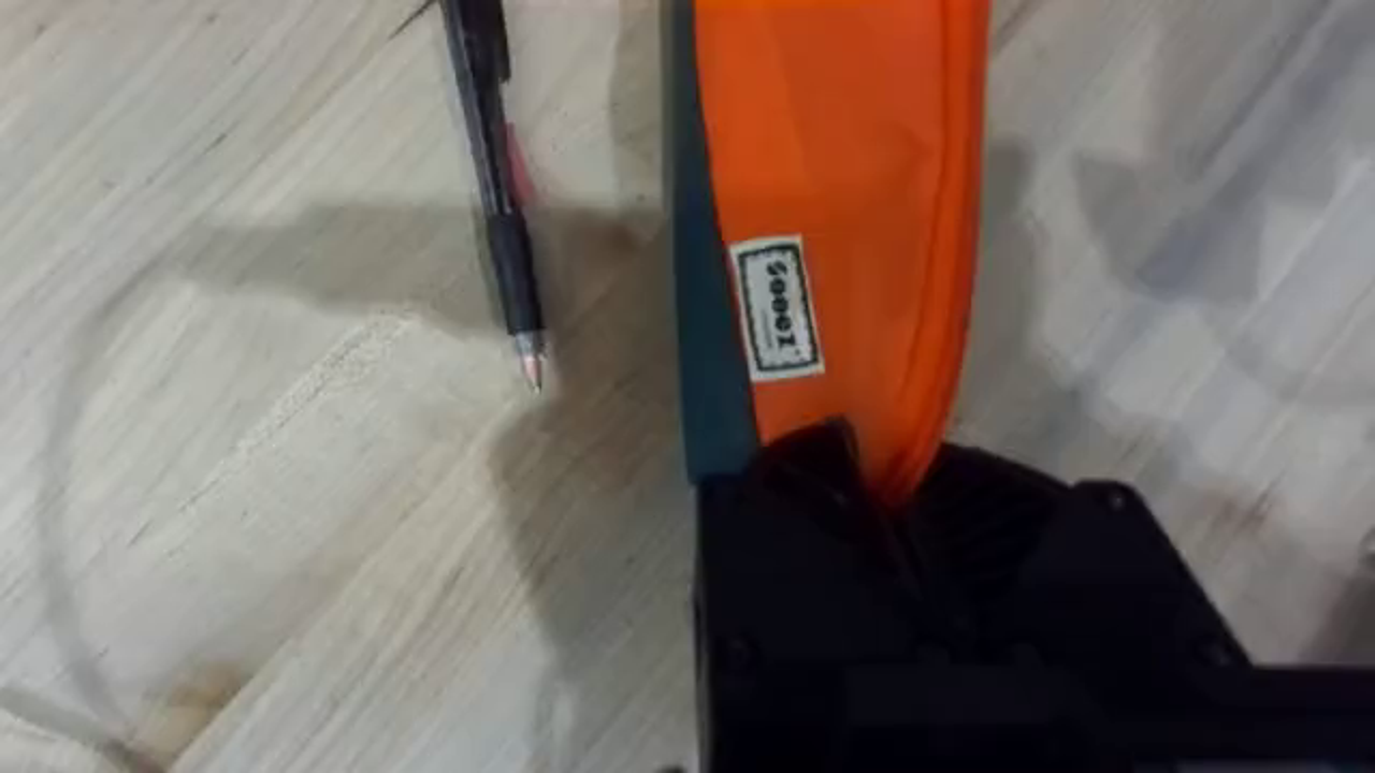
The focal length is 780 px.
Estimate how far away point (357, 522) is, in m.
0.223
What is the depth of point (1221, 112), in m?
0.295
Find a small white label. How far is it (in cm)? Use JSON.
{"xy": [765, 258], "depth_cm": 19.2}
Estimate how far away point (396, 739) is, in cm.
22.8
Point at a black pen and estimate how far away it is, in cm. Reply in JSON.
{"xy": [495, 162], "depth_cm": 22.1}
